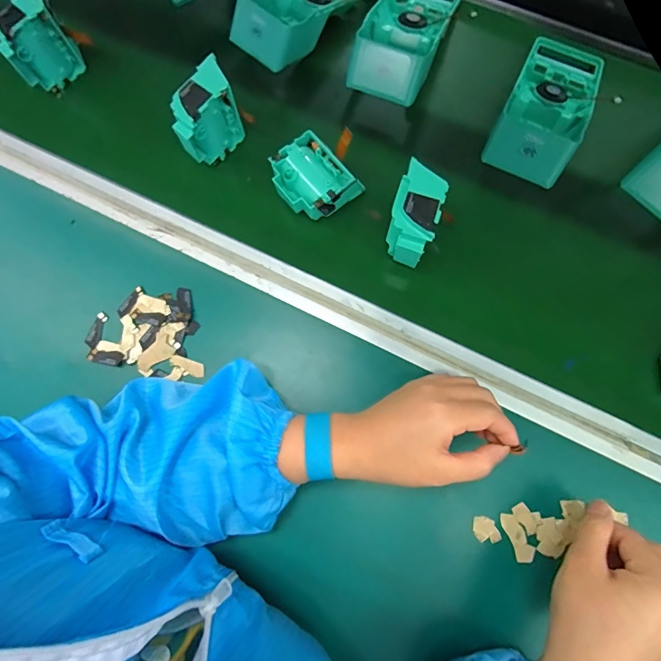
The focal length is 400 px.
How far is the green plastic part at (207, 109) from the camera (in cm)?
41.3
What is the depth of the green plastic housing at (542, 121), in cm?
42.0
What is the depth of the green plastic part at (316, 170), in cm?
41.6
